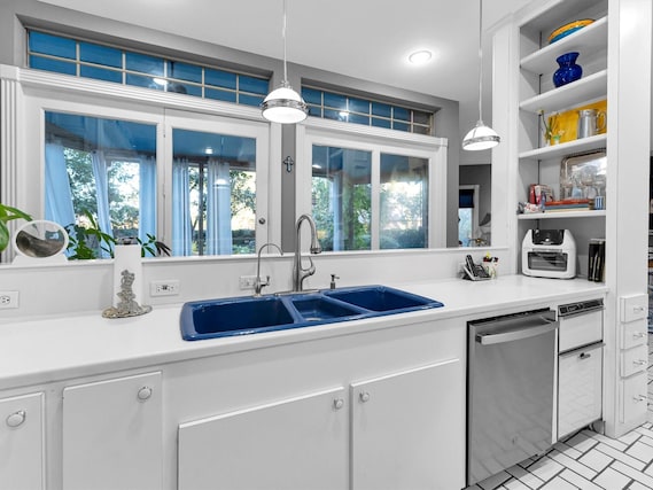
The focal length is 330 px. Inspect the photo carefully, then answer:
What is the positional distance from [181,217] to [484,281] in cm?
251

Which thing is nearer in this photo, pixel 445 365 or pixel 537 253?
pixel 445 365

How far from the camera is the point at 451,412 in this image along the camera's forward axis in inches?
52.4

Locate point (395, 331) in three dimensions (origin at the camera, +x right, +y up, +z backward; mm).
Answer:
(260, -324, -1227)

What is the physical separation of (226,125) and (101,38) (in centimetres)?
110

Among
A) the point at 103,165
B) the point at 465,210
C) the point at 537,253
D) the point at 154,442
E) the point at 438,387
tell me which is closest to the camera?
the point at 154,442

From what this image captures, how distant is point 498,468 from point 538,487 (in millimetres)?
242

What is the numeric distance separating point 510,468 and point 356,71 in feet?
11.3

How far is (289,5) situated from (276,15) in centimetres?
19

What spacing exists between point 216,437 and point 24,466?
434 millimetres

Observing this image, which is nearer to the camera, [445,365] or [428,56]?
[445,365]

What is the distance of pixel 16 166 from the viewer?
2.34 meters

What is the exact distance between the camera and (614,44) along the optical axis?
180 centimetres

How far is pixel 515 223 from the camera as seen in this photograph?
7.71 ft

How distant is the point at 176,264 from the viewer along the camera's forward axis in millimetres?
1460

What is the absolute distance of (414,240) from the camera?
4.14 m

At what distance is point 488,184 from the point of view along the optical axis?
705 centimetres

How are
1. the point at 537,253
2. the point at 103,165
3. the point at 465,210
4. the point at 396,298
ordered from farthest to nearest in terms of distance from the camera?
the point at 465,210 → the point at 103,165 → the point at 537,253 → the point at 396,298

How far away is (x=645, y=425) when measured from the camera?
193 centimetres

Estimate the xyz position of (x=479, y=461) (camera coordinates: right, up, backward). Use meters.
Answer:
(0.66, -0.93, -1.39)

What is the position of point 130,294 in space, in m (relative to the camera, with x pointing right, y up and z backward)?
(-0.77, -0.19, -1.29)

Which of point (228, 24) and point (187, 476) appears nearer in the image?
point (187, 476)

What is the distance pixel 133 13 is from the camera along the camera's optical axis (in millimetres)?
2488
